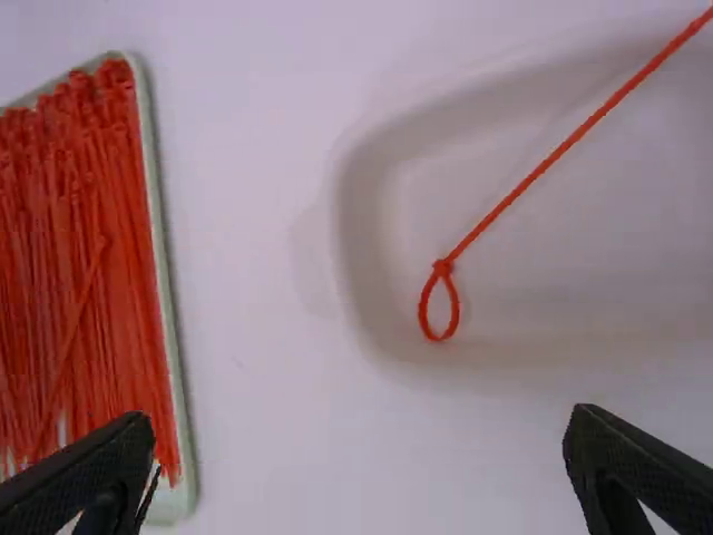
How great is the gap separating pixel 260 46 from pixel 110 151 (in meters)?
0.148

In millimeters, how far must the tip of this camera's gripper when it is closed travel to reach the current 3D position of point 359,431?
188

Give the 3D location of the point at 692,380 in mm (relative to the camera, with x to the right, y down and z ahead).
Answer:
(153, 49, 198)

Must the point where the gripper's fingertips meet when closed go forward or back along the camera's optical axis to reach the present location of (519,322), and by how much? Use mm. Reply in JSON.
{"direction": "forward", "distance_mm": 134}

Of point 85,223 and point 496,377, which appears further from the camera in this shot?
point 85,223

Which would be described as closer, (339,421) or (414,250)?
(414,250)

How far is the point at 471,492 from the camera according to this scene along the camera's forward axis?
0.799 ft

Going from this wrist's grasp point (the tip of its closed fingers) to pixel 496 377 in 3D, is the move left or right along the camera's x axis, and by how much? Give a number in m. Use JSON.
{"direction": "right", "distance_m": 0.074}

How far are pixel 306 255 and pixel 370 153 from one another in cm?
8.3

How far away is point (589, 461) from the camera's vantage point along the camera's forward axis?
0.086 m

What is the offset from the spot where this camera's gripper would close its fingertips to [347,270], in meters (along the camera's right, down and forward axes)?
(-0.006, -0.036, 0.137)

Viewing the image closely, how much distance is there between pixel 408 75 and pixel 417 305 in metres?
0.134

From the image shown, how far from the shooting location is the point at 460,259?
24.2 centimetres

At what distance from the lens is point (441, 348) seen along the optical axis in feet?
0.815

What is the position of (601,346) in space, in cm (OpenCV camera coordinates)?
(11.9, 3.6, 21.3)

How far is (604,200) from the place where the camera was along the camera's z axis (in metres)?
0.211

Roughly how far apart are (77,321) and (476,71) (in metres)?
0.364

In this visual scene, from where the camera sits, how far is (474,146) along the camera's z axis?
0.236 m

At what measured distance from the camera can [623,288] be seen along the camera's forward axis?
20.8 cm

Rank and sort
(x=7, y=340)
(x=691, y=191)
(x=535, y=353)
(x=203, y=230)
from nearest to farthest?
(x=691, y=191) < (x=535, y=353) < (x=203, y=230) < (x=7, y=340)

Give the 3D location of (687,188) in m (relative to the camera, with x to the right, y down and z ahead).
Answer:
(0.149, -0.038, 0.195)

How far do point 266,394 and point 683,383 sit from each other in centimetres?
23.8

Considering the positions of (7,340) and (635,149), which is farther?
(7,340)

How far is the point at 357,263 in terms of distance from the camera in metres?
0.240

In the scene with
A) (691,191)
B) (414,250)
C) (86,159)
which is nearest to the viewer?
(691,191)

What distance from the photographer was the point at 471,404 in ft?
0.795

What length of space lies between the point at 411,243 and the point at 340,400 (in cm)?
10.9
